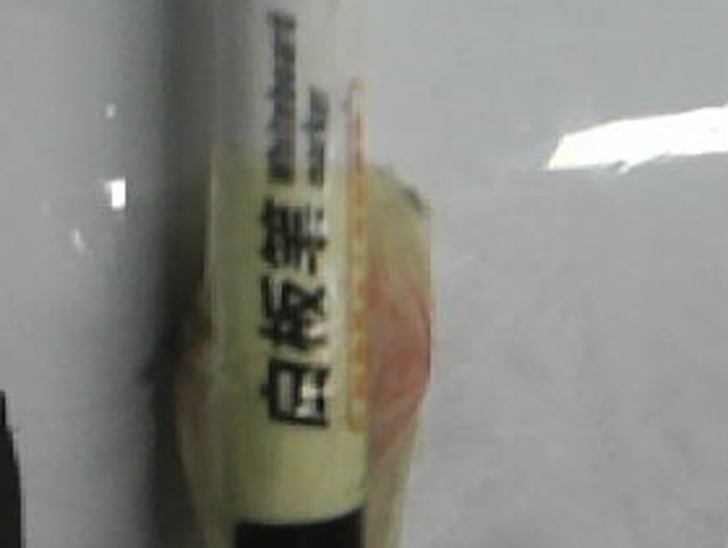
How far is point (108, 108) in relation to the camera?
13.3 centimetres

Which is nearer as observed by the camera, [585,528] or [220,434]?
[220,434]

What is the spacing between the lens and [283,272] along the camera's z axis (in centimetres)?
11.8

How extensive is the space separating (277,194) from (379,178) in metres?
0.017

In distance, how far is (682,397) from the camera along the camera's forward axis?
0.153 metres

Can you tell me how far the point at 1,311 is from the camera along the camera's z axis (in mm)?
133

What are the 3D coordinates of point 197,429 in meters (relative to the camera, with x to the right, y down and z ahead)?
(-0.016, 0.015, 0.126)

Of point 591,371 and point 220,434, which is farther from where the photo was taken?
point 591,371

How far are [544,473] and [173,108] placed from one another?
0.189 ft

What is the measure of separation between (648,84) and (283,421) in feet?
0.195

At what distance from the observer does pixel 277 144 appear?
0.383ft

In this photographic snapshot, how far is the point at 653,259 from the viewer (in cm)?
14.9

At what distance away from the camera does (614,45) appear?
0.473ft

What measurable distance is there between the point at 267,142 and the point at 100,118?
0.98 inches

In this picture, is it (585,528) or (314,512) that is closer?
(314,512)

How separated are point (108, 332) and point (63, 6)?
3.4cm

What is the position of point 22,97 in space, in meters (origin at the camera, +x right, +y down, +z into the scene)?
(-0.034, -0.018, 0.130)

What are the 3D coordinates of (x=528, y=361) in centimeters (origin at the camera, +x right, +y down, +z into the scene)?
(1.8, 1.0, 14.4)

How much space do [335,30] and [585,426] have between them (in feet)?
0.190

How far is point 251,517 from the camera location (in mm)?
120

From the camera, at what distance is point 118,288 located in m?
0.137
